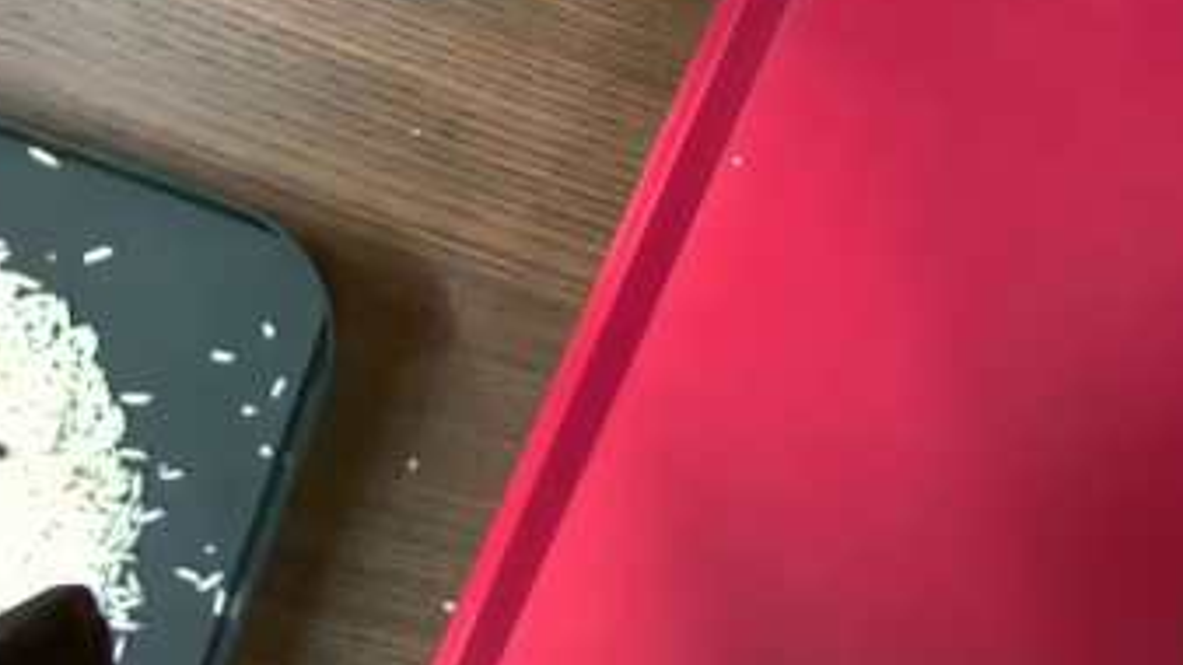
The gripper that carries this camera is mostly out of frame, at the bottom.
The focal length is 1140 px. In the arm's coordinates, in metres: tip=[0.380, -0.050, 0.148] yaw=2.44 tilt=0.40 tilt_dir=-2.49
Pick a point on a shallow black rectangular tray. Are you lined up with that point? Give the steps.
Shallow black rectangular tray: at (208, 278)
Going straight down, the gripper lands at: (606, 360)
Error right in the picture ≈ -0.084 m
Error up in the picture ≈ 0.016 m
Picture right, in the arm's axes = (cos(yaw), sin(yaw)) = (cos(2.44), sin(2.44)) = (-0.764, 0.645)
Picture up, in the arm's axes = (-sin(yaw), cos(yaw)) = (-0.645, -0.764)
Move = error right * picture right + error up * picture up = -0.084 * (-0.764, 0.645) + 0.016 * (-0.645, -0.764) = (0.054, -0.066) m
New position = tip + move = (0.380, -0.050) + (0.054, -0.066) = (0.434, -0.116) m
Length of the move = sqrt(0.054^2 + (-0.066)^2) = 0.085 m
Lined up (within 0.02 m)? 0.085 >= 0.02, so no
